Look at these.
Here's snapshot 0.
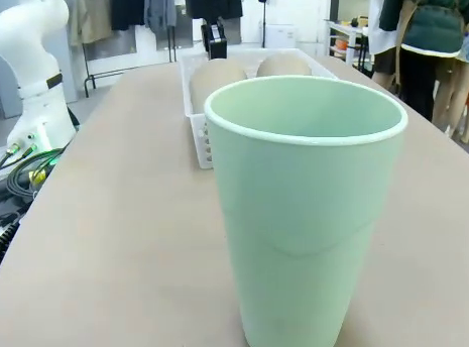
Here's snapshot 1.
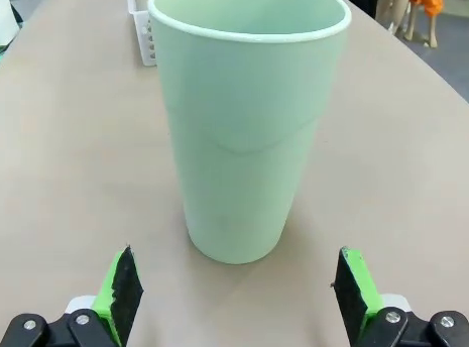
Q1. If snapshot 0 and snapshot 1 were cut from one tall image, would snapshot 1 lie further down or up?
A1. down

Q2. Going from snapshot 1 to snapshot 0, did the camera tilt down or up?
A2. up

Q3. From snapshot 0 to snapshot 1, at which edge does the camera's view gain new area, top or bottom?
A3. bottom

